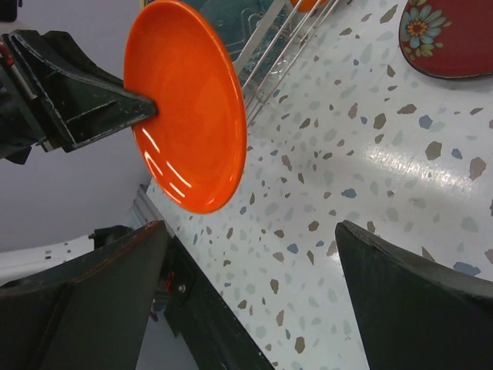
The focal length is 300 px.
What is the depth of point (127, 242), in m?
0.110
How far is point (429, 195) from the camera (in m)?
0.287
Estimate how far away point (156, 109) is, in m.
0.258
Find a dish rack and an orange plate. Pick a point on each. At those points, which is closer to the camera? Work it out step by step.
Dish rack: at (276, 34), depth ~ 40.1 cm
Orange plate: at (192, 146), depth ~ 24.2 cm
Comparison: 24.2 < 40.1
Answer: orange plate
